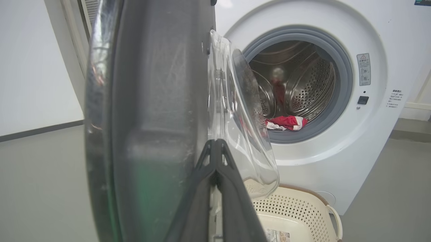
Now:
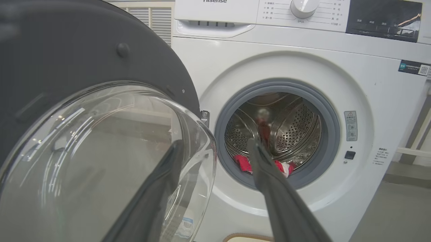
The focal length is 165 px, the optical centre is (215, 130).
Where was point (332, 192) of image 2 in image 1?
[345, 138]
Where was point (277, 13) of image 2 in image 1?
out of view
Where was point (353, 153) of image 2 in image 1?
[366, 98]
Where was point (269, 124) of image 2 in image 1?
[284, 83]
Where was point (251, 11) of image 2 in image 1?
out of view
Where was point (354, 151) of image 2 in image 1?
[367, 96]
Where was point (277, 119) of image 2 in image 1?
[292, 78]
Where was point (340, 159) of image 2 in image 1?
[353, 105]
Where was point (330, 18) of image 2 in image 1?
out of view
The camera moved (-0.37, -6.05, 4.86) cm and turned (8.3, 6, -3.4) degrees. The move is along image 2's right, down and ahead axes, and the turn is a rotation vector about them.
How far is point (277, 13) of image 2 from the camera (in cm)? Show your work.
Match in image 1: out of view, so can't triangulate
Depth by eye ≈ 35.3 cm
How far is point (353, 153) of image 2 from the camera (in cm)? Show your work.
Match in image 1: (366, 98)
Lens distortion: too large to triangulate
Depth by eye ≈ 43.2 cm
